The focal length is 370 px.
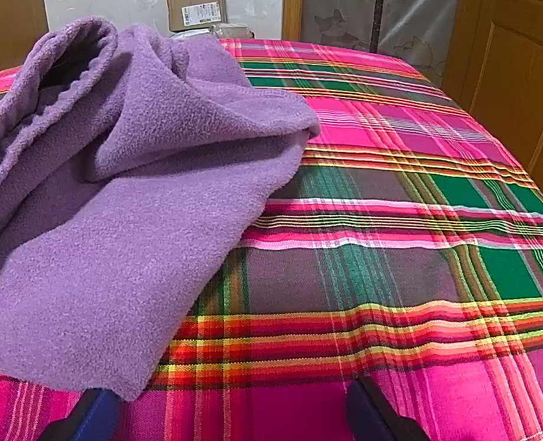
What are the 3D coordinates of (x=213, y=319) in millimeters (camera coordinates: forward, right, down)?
(139, -23, 39)

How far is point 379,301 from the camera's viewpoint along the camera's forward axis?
15.2 centimetres

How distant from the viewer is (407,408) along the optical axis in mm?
114

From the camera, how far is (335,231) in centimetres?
18.6

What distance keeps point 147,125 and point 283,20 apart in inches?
53.93

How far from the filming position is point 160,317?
0.11 m

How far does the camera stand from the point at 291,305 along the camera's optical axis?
148 millimetres

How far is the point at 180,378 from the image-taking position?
0.385 feet

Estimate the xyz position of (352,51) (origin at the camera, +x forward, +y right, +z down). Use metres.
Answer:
(0.565, 0.141, -0.293)

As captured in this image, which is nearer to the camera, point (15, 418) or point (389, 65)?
point (15, 418)

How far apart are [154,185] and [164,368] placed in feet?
0.23

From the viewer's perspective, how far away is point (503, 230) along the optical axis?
0.680 feet

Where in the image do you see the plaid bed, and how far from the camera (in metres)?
[414, 285], 0.161 metres

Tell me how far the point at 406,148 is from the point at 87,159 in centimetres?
23.3

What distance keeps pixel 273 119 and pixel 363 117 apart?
182mm

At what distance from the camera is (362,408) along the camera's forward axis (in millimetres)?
94

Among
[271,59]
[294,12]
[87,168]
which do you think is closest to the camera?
[87,168]

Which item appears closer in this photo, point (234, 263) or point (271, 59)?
point (234, 263)
